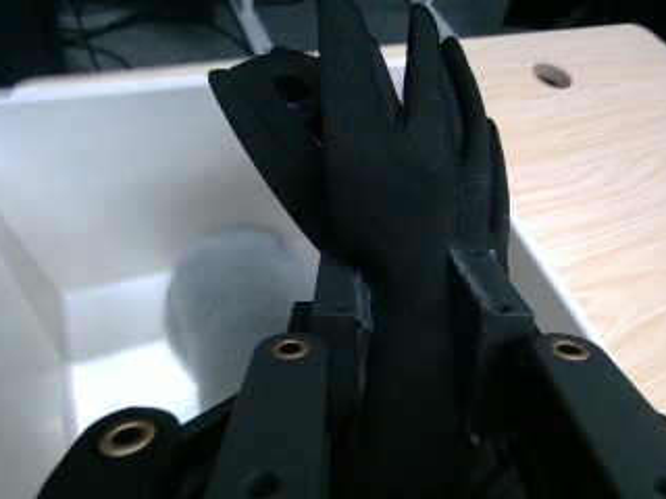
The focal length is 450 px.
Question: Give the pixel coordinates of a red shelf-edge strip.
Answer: No red shelf-edge strip in view, so I can't say.

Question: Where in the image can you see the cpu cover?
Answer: I don't see any cpu cover in this image.

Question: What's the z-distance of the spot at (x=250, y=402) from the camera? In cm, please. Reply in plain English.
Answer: The depth is 6.2 cm.

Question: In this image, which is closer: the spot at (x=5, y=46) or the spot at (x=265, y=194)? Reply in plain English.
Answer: The spot at (x=265, y=194) is in front.

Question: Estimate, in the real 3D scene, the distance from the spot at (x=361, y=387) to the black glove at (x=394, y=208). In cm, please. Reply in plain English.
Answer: Roughly 3.7 cm in a straight line.

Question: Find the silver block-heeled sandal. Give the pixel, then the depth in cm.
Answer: There isn't a silver block-heeled sandal in this view.

